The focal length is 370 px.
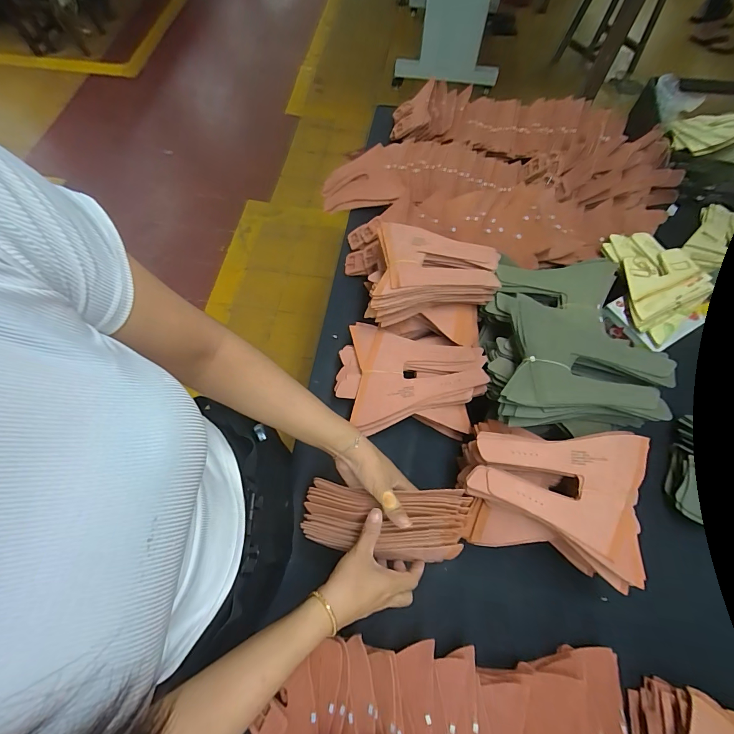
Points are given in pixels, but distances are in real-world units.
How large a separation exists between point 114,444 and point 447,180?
2.453 feet

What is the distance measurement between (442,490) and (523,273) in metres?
0.384

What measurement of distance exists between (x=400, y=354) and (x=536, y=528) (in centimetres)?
30.2

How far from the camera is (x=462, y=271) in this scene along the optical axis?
1.852 feet

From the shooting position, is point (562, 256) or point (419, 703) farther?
point (562, 256)

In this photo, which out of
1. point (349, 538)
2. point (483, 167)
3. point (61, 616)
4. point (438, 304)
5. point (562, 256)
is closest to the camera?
point (61, 616)

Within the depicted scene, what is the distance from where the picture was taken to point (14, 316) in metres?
0.163

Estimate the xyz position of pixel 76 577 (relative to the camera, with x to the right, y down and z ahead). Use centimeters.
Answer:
(-13.7, 9.9, 17.2)

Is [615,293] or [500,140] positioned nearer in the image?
[615,293]

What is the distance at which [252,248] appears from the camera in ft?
5.572

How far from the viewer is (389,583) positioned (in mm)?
403

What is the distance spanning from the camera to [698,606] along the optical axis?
509mm

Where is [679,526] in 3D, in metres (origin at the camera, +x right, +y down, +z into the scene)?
(0.454, 0.231, 0.530)

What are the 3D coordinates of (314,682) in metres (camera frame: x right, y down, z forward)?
(-0.064, 0.386, 0.447)

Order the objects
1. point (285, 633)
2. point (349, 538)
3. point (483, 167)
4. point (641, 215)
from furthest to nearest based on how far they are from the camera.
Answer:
point (483, 167) > point (641, 215) > point (349, 538) > point (285, 633)

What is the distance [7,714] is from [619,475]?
53.4 cm

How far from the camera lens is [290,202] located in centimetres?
177.7

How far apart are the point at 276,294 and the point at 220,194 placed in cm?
76.4

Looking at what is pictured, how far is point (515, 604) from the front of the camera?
1.717ft

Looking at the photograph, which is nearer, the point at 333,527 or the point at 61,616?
the point at 61,616

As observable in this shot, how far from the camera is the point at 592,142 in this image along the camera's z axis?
709 millimetres

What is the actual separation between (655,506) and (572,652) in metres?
0.245

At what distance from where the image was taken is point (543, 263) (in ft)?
2.151
